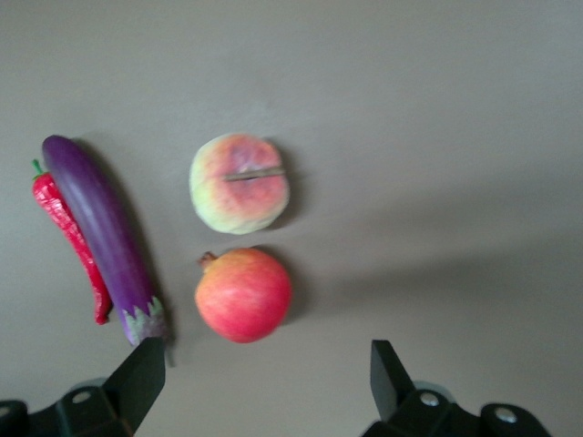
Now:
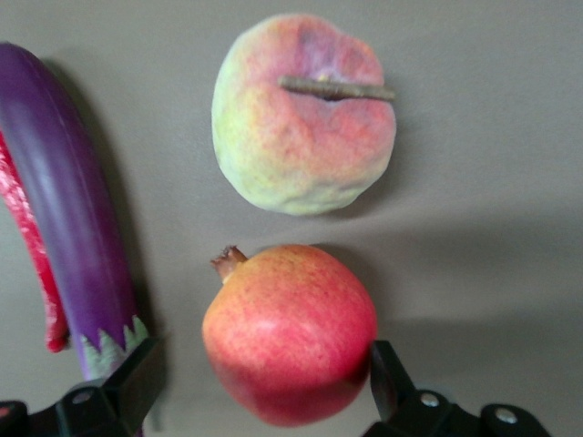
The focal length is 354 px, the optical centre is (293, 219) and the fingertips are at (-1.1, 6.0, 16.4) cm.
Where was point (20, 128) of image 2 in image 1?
[75, 191]
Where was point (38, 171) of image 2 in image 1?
[88, 216]
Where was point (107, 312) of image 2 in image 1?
[137, 295]
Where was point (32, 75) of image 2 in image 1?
[77, 157]
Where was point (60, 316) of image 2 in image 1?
[104, 301]
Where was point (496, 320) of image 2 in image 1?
[357, 279]
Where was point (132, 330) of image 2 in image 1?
[152, 304]
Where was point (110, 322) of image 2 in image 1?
[139, 301]
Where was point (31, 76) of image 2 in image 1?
[76, 159]
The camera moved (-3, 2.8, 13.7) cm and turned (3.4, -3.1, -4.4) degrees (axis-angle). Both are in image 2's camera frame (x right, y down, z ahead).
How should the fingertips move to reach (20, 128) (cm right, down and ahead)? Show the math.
In image 1: (75, 191)
Lens distortion: small
Without the rotation = (75, 191) rotated by (-3.4, 3.1, 4.4) degrees = (103, 197)
Parallax in x = 103 - 20 = 83 px
Pixels from centre = 103 - 293 = -190 px
Depth = (focal length × move right - pixels from centre × move ahead) / parallax = (354 × (-3) - (-190) × 13.7) / 83 = (-1062 - (-2603)) / 83 = 1541 / 83 = 18.6 cm
Right of the camera ≈ -14.6 cm
Down from the camera ≈ -4.9 cm
Offset = (right, down, depth) - fingertips = (-14.6, -4.9, 18.6) - (-1.1, 6.0, 16.4) = (-13.5, -10.9, 2.2) cm
Between the fingers? no
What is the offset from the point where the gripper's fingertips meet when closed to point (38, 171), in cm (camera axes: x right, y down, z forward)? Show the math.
In image 1: (88, 216)
Lens distortion: small
Without the rotation = (88, 216) rotated by (-3.4, 3.1, 4.4) degrees = (113, 222)
Parallax in x = 113 - 38 = 75 px
Pixels from centre = 113 - 293 = -180 px
Depth = (focal length × move right - pixels from centre × move ahead) / parallax = (354 × (-3) - (-180) × 13.7) / 75 = (-1062 - (-2466)) / 75 = 1404 / 75 = 18.7 cm
Right of the camera ≈ -13.6 cm
Down from the camera ≈ -2.6 cm
Offset = (right, down, depth) - fingertips = (-13.6, -2.6, 18.7) - (-1.1, 6.0, 16.4) = (-12.5, -8.6, 2.3) cm
Between the fingers? no
